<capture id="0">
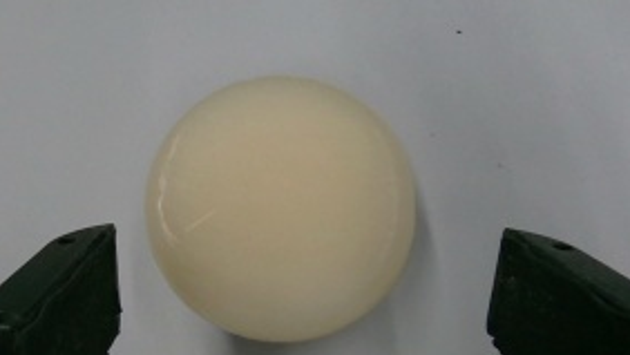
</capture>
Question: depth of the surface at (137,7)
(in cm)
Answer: 16.4 cm

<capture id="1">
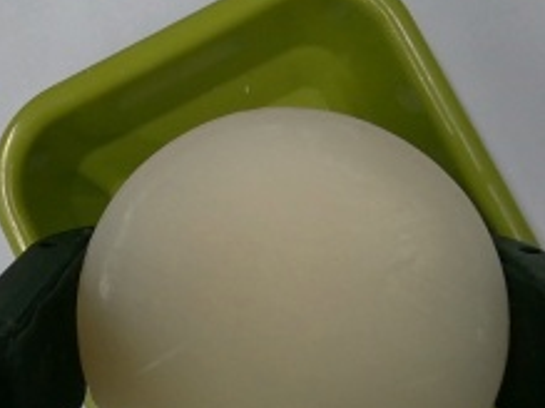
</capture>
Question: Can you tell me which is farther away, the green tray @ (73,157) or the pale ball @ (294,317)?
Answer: the green tray

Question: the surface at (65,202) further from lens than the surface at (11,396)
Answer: yes

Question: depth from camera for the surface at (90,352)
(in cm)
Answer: 7.7 cm

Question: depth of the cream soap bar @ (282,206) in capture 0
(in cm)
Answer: 10.8 cm

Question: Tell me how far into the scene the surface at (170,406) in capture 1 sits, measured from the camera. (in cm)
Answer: 7.4 cm

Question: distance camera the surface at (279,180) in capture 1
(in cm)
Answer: 7.5 cm

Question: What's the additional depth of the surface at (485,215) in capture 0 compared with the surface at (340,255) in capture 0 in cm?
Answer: 4.4 cm

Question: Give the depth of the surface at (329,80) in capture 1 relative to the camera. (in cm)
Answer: 13.0 cm

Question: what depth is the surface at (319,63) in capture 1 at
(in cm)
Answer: 12.9 cm

